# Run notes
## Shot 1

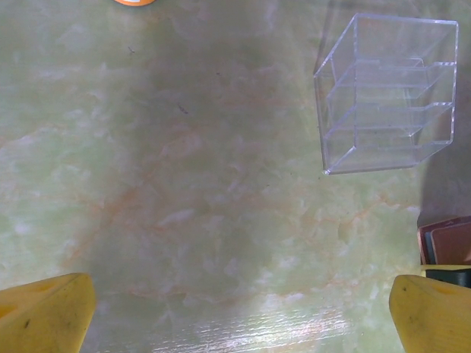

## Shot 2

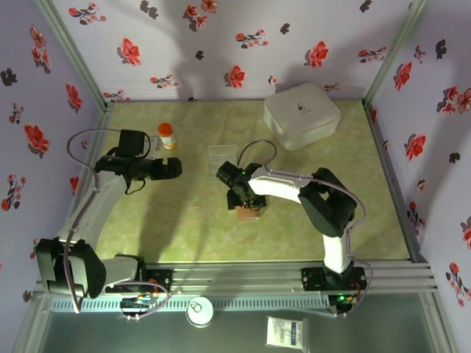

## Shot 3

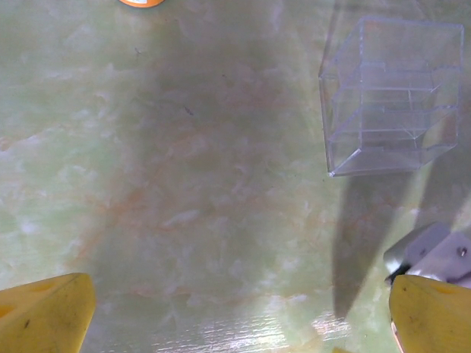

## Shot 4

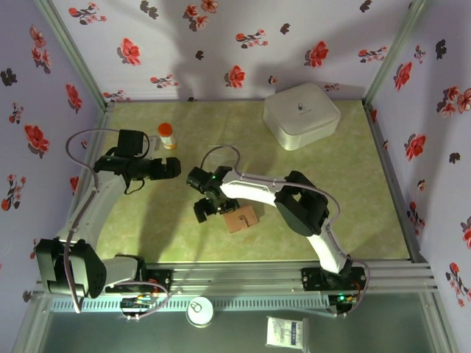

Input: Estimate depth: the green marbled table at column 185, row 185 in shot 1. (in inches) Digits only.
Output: 9.6
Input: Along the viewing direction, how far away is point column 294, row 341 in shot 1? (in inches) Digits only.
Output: 10.2
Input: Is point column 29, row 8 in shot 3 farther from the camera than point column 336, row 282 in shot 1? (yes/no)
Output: No
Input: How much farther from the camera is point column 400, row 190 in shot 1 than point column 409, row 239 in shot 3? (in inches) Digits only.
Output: 4.3
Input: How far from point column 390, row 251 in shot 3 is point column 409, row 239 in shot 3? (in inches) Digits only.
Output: 0.6
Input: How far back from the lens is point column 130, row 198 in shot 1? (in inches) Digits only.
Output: 9.2
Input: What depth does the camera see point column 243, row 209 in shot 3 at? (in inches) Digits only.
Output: 10.0
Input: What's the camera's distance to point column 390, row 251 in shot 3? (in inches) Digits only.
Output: 7.7
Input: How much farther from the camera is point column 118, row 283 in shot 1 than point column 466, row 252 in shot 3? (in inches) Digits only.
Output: 1.8
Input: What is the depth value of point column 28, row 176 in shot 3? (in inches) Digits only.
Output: 8.5
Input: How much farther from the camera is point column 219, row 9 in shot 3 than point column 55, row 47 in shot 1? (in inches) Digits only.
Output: 1.4
